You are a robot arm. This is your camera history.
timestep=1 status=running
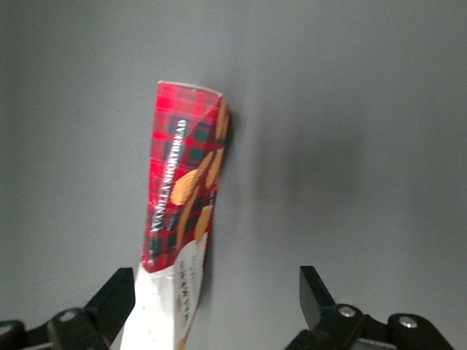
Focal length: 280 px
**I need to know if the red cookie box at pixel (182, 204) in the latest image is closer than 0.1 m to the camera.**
No

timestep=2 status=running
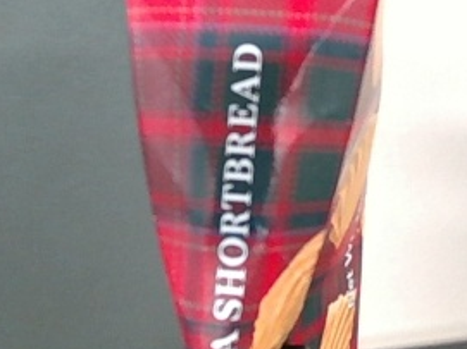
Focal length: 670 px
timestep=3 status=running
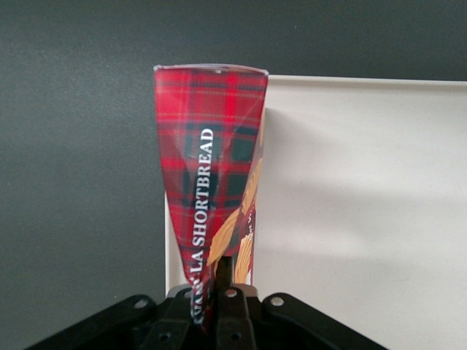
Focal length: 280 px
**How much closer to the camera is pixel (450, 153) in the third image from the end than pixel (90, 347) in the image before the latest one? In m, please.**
0.144 m

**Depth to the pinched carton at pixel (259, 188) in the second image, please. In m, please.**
Roughly 0.093 m

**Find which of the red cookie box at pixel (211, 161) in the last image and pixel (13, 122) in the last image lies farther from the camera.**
Pixel (13, 122) in the last image

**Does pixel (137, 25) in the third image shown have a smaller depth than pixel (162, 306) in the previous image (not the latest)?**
Yes

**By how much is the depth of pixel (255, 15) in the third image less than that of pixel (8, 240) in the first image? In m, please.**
0.081 m

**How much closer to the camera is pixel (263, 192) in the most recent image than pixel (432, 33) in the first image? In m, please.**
0.043 m

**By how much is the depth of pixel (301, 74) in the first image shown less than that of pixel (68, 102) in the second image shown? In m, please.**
0.119 m

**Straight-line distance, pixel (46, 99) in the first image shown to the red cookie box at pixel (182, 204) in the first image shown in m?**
Roughly 0.200 m

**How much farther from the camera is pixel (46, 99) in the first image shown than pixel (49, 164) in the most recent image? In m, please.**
0.053 m

